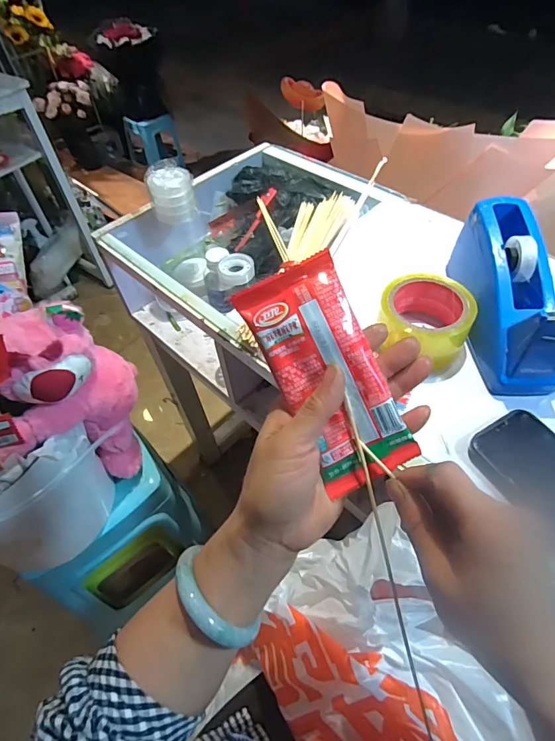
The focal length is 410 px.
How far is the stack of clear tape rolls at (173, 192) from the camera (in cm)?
66.9
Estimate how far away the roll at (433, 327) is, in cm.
47.6
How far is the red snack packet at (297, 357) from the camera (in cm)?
24.8
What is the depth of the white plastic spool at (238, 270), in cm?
57.9
